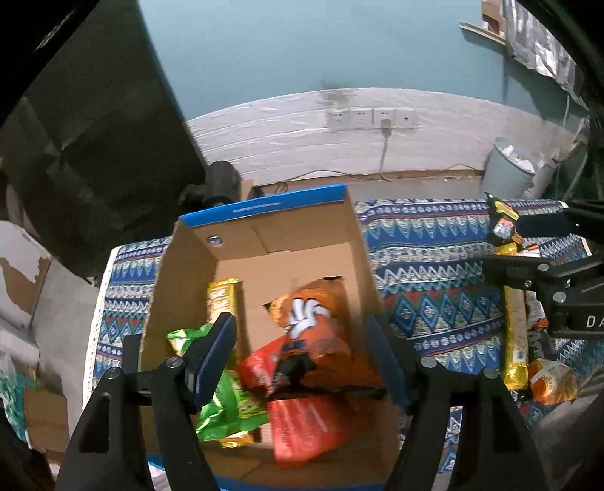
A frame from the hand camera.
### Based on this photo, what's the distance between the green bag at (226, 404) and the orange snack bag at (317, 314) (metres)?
The distance is about 0.119 m.

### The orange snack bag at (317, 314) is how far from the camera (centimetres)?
It's about 20.1 cm away.

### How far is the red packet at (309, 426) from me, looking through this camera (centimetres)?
About 18.5 cm.

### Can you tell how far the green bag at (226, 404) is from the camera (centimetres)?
Roughly 16.9 cm.

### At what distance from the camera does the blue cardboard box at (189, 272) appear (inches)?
Close to 11.4 in.

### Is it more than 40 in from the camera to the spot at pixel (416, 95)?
No

